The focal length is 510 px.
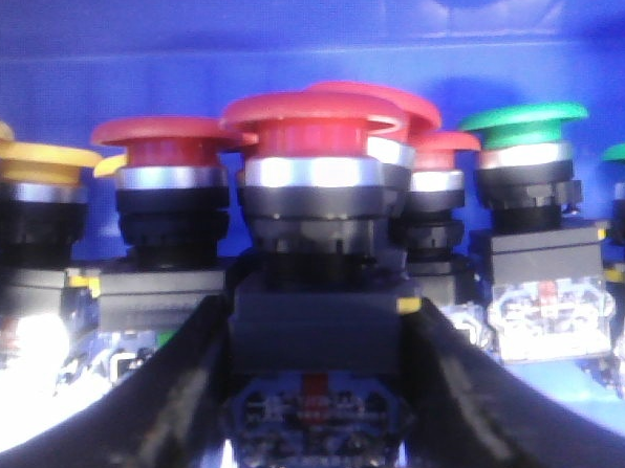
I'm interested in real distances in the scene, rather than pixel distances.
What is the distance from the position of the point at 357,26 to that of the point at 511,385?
12.9cm

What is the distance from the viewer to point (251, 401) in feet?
0.34

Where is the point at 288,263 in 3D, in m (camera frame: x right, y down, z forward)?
(-0.005, 0.006, 0.105)

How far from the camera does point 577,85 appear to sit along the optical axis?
0.585 feet

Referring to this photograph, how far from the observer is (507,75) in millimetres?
179

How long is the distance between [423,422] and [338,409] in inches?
0.65

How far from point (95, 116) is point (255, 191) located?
10.9 centimetres

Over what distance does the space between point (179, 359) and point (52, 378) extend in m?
0.09

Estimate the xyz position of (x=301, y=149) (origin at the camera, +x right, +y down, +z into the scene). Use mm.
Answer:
(-2, -17, 100)

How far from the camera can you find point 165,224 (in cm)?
12.7

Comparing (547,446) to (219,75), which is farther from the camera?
(219,75)

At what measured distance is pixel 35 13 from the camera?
0.15 m

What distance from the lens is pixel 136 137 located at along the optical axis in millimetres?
120

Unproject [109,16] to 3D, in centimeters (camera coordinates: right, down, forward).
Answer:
(-6.1, -6.6, 15.4)

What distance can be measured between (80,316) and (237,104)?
0.333 feet

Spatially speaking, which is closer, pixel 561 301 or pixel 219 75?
pixel 561 301

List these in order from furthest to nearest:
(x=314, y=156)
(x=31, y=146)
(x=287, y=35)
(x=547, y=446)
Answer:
(x=287, y=35) → (x=31, y=146) → (x=314, y=156) → (x=547, y=446)

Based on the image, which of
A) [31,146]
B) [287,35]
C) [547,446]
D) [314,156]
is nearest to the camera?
[547,446]

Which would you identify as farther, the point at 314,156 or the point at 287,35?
the point at 287,35

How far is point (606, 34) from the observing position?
0.18 meters

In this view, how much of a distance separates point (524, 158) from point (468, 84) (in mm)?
41

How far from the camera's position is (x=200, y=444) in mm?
86

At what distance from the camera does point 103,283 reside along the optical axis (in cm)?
12.7
